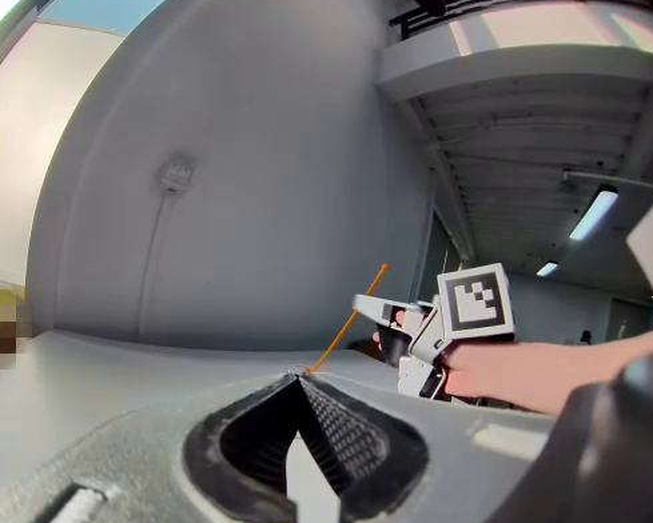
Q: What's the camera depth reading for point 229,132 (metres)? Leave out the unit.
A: 0.579
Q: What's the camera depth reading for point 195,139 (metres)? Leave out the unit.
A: 0.507
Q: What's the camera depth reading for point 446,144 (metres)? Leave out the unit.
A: 1.761
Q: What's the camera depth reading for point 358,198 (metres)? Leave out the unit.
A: 1.090
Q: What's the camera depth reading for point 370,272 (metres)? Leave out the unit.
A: 1.250
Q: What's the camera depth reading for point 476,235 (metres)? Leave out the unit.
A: 3.579
